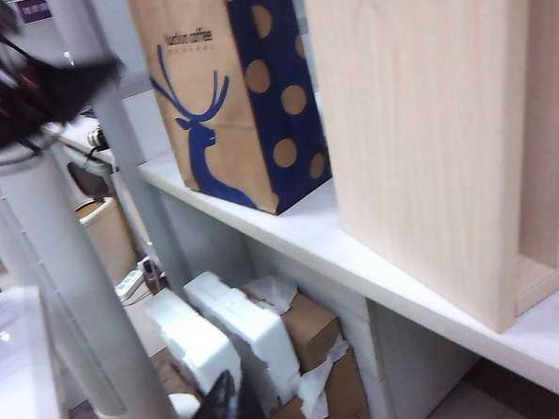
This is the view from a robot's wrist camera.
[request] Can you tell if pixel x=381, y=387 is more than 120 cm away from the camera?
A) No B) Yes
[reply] A)
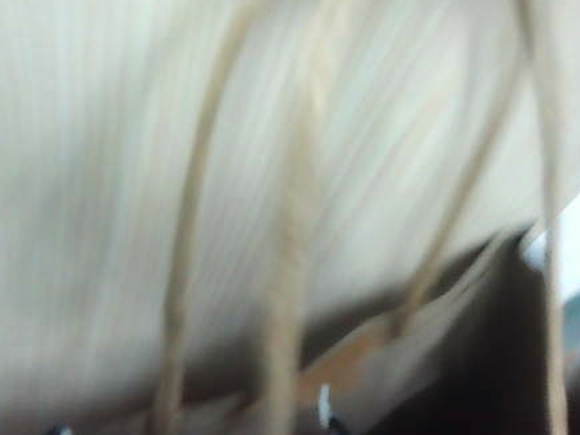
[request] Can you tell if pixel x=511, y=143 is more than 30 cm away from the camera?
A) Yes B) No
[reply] B)
